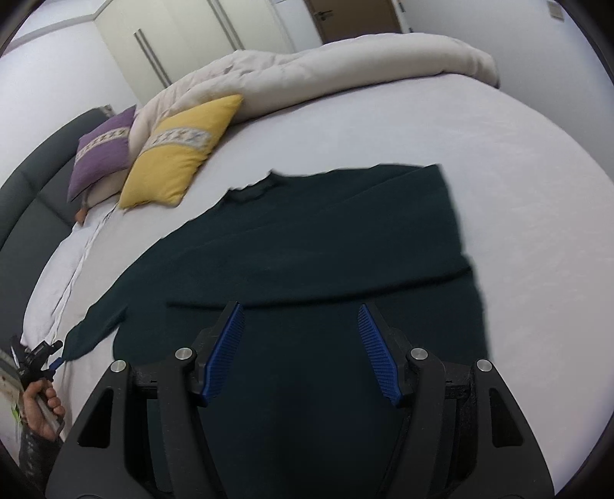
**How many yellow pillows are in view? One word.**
One

**Quick one: depth of the rolled beige duvet at (345, 65), in inches? Just the number.**
19

**Which of these two is further from the camera: the yellow cushion at (180, 154), the dark green sweater at (315, 246)?**
yellow cushion

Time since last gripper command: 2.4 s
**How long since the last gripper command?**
2.4 s

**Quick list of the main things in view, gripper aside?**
dark garment, pillows, rolled duvet, bed, headboard, cabinet, door

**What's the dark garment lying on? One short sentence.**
It's lying on a bed with a white sheet.

